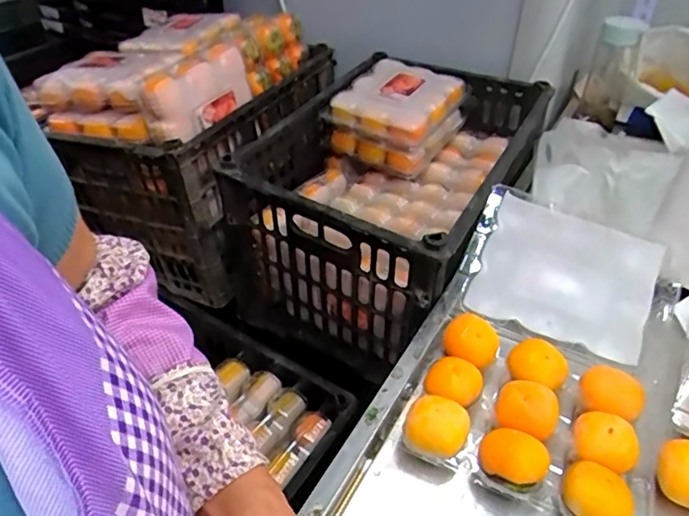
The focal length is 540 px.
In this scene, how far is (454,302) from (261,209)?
28.5 cm

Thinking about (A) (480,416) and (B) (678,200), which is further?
(B) (678,200)

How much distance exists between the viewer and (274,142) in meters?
0.807

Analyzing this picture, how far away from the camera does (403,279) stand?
66.5 centimetres

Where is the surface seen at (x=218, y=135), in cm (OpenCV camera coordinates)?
(-19.6, -19.0, 83.6)

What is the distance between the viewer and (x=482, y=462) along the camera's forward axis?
455 mm

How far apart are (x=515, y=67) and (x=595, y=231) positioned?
1.454ft

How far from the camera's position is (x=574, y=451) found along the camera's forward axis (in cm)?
46.5

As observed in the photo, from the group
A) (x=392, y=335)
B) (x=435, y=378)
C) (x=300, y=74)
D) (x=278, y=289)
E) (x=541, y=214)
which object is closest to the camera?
(x=435, y=378)

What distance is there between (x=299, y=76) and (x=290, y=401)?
59.9cm

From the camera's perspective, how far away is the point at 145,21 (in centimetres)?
124.8

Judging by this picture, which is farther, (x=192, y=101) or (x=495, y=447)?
(x=192, y=101)

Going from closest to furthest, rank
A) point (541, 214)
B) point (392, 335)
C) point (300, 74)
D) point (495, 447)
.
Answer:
point (495, 447), point (541, 214), point (392, 335), point (300, 74)

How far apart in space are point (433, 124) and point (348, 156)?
148mm

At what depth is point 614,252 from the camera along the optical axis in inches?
23.56

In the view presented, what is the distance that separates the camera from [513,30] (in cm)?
91.7

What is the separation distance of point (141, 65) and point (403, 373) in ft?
2.088

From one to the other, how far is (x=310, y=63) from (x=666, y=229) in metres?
0.672

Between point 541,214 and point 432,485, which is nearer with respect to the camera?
point 432,485

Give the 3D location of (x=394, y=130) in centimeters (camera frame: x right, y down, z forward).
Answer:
(7.6, -19.2, 81.5)

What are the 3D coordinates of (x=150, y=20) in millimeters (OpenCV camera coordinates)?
(-447, -548, 1242)

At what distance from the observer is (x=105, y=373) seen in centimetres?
21.1

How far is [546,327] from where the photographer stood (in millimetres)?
595
